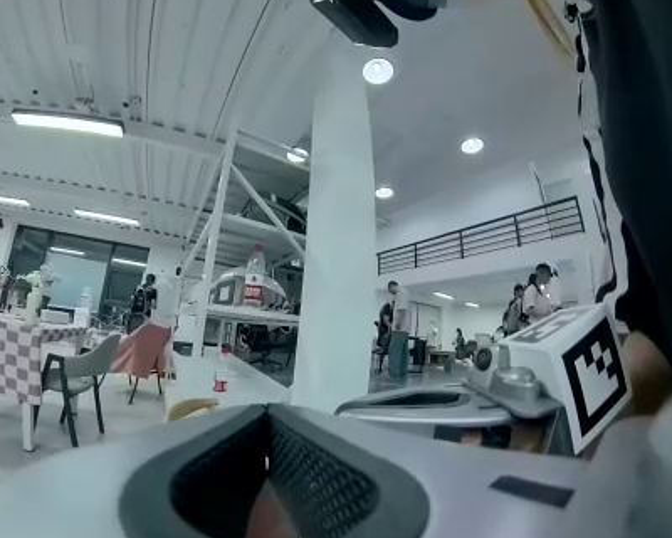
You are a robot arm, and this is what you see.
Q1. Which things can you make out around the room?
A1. A pillar, shelves, bottles, a chair, tables, ceiling lights, a railing and people

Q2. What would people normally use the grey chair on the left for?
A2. Sitting on

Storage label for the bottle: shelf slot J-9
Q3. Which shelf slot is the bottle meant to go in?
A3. J-9

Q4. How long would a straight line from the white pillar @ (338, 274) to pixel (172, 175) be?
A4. 3.15m

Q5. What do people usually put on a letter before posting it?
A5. A postage stamp

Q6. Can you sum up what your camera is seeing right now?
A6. I see a large, bright indoor space with a white pillar, a metal shelf, tables and chairs, and several people in the background, with grey gripper parts close to the camera.

